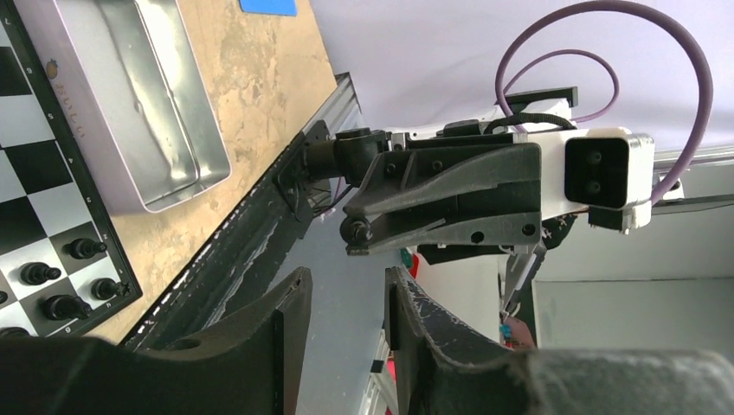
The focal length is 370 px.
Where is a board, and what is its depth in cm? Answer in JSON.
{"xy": [57, 231], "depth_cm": 26.6}
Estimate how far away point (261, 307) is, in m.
0.10
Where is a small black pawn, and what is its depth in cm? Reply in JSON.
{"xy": [85, 246], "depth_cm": 27.5}
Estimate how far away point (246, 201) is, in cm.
48.1
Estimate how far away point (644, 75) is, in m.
0.68
